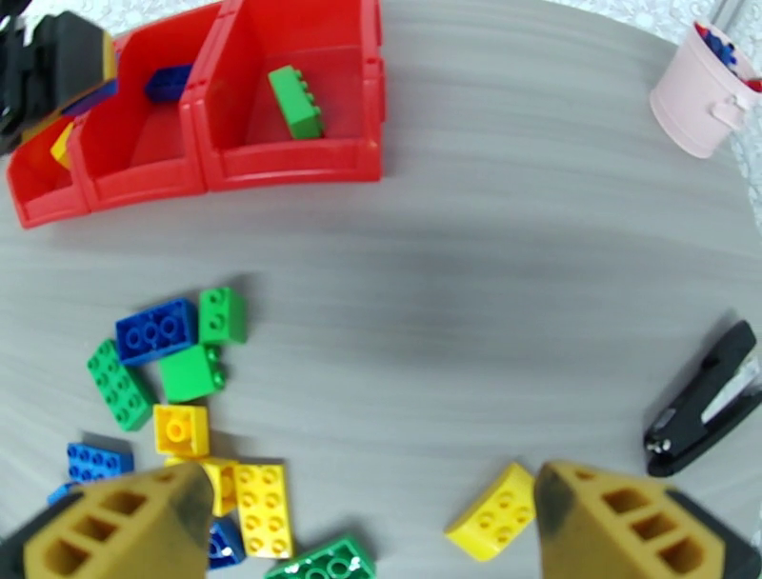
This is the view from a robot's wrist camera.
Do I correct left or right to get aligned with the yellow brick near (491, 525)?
It's right for the yellow brick near (491, 525).
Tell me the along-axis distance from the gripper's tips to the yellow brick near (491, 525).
Approx. 5.0 centimetres.
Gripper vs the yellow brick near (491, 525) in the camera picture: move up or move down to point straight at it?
Move down in the image.
